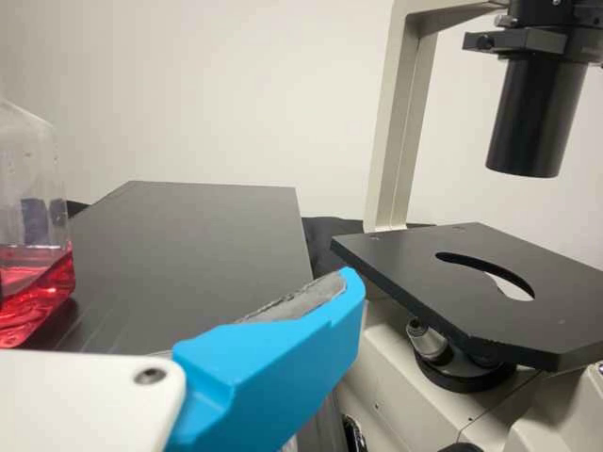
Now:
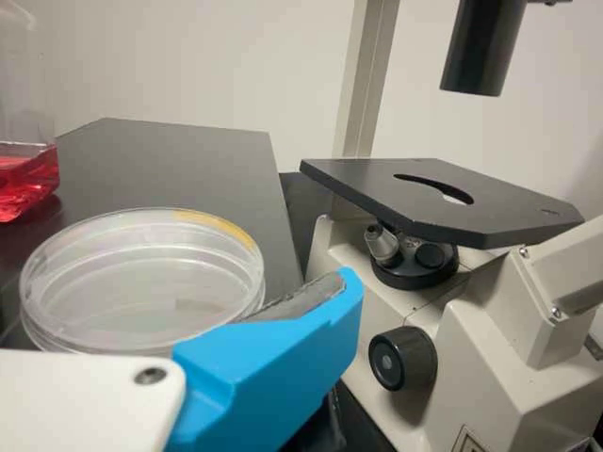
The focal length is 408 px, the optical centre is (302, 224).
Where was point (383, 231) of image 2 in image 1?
[430, 329]
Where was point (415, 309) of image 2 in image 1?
[471, 420]
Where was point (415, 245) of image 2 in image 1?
hidden
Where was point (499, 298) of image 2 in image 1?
[578, 422]
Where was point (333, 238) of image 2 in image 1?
[368, 318]
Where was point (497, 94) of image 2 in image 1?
[555, 175]
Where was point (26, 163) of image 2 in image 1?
[41, 275]
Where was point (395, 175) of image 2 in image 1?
[437, 255]
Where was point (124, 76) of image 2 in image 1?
[152, 129]
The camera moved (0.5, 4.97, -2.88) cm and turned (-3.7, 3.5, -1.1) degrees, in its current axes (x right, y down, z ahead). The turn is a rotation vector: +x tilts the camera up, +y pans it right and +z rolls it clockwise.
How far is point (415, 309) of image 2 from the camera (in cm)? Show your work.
Match in image 1: (471, 420)
Lens distortion: small
Corrected for the turn = (471, 420) rotated by (3.7, -3.5, 1.1) degrees = (435, 387)
Parallax in y = 387 - 309 = 78 px
Pixels from centre = 387 - 224 = 163 px
Depth = (focal length × move down - pixels from centre × move ahead) / parallax = (408 × 4.97 - 163 × (-2.88)) / 78 = (2027.76 - (-469.44)) / 78 = 2497.2 / 78 = 32.0 cm
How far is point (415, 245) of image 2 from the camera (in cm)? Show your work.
Match in image 1: hidden, so can't triangulate
Depth ≈ 36.0 cm
